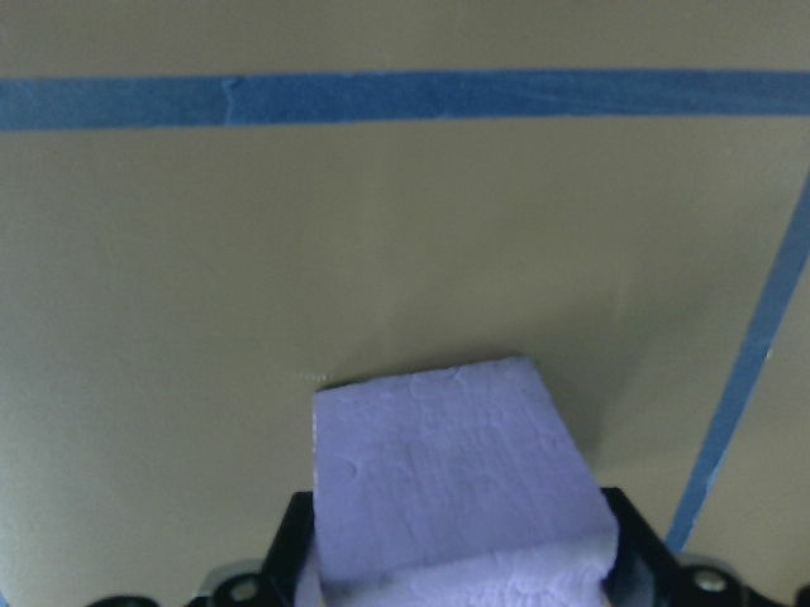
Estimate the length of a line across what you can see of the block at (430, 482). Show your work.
Actual size ≈ 6.2 cm
Edges: (314, 482), (595, 482)
Size in pixels = 595 - 314 = 281 px
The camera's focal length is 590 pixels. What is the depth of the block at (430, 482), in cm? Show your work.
Depth = focal length · actual size / size in pixels = 590 · 6.2 / 281 = 13.0 cm
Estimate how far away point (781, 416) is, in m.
0.197
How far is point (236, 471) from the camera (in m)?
0.179
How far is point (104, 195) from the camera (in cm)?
13.0
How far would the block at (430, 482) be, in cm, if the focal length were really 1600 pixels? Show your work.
Depth = focal length · actual size / size in pixels = 1600 · 6.2 / 281 = 35.3 cm
